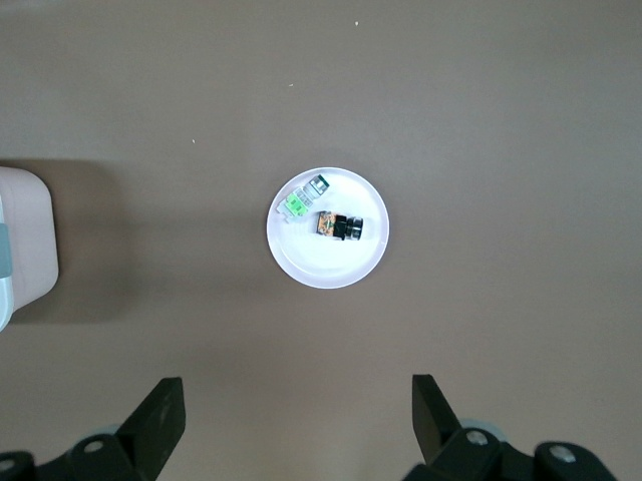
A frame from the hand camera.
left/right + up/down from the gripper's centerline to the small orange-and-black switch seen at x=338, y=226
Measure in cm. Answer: right: 4 and up: 3
